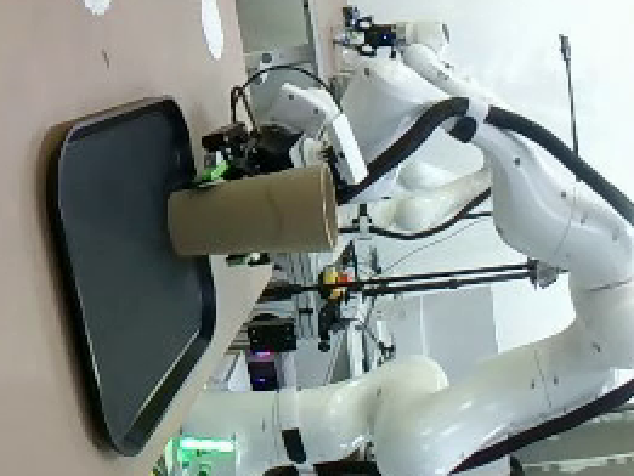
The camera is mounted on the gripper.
Which object, the spot at (343, 397) or the spot at (620, 460), has more distance to the camera?
The spot at (620, 460).

What's the range from the camera to the spot at (499, 18)?
Roughly 11.4 ft.

Which is the more faraway one, the spot at (513, 64) or the spot at (319, 324)?
The spot at (513, 64).

